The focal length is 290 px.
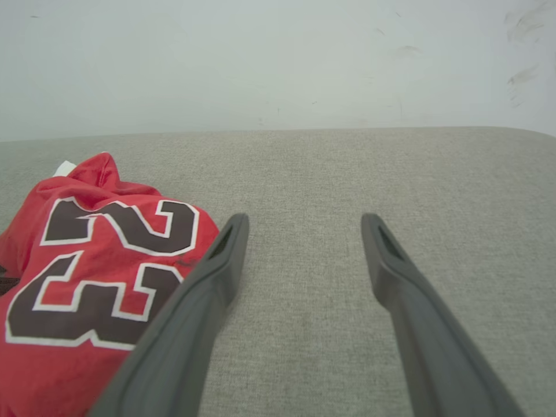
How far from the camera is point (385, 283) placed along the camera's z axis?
0.08m

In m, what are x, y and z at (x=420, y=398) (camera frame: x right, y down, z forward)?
(0.032, 0.043, 0.060)

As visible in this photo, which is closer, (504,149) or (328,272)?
(328,272)

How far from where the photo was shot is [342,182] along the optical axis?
274 mm

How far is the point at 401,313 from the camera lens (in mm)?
73

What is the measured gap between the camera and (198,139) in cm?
39.8

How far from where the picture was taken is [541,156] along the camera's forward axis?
0.29 meters

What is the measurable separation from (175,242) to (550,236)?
277mm

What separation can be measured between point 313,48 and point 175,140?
10.75 inches

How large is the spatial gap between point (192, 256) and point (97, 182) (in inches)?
4.56

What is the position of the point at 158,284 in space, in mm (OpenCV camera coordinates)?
(-61, 39, 151)

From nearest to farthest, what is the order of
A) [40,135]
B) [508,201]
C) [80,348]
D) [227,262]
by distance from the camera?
[227,262] < [80,348] < [508,201] < [40,135]

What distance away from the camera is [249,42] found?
0.47m

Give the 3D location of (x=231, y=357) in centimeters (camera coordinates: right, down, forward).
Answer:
(-2.6, 8.5, 16.4)

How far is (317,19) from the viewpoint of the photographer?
43.9 centimetres

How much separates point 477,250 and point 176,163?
12.25 inches

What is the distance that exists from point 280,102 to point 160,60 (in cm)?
22.4

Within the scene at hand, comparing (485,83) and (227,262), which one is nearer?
(227,262)

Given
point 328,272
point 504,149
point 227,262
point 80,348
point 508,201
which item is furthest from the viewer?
point 504,149

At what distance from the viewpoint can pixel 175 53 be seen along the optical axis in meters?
0.50

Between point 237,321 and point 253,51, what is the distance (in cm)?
45.7

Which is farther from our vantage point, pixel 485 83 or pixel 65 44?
pixel 65 44

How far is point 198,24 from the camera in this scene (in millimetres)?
469
